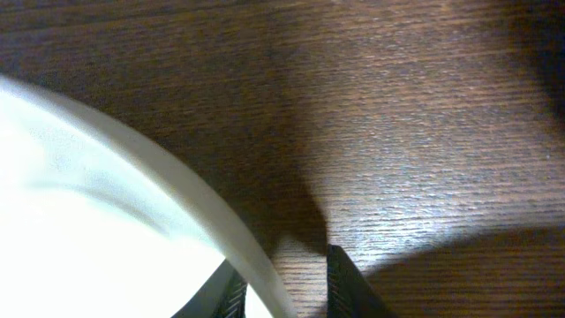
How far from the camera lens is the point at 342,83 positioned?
0.091m

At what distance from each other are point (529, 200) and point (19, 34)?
17.9 cm

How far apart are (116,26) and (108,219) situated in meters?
0.065

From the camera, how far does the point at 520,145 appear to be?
3.59 inches

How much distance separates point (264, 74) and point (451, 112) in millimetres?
61

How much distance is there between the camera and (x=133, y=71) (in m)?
0.095

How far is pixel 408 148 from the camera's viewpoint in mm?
94

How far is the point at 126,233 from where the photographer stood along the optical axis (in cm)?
10.1

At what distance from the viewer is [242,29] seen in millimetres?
90

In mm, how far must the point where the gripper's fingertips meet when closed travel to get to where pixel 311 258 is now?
15

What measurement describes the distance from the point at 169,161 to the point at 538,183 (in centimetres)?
12.3

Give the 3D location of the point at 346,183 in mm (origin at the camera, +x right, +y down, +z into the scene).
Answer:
(23, 9, 98)

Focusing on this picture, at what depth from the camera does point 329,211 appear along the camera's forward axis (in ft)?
0.330

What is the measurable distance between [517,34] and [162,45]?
0.109m

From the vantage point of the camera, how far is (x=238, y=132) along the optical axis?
97 millimetres

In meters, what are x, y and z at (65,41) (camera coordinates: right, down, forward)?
(-0.071, -0.039, 0.094)

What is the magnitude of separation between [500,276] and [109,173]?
5.52 inches

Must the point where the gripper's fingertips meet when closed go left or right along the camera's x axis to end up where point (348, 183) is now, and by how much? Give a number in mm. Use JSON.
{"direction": "right", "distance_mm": 24}

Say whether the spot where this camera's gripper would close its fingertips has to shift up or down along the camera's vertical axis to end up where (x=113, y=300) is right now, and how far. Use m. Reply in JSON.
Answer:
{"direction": "down", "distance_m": 0.020}

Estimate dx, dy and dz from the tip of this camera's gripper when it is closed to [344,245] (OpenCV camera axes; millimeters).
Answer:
(23, -4, 8)

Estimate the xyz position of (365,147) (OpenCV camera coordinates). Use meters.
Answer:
(0.028, -0.003, 0.095)

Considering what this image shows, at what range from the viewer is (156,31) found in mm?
92
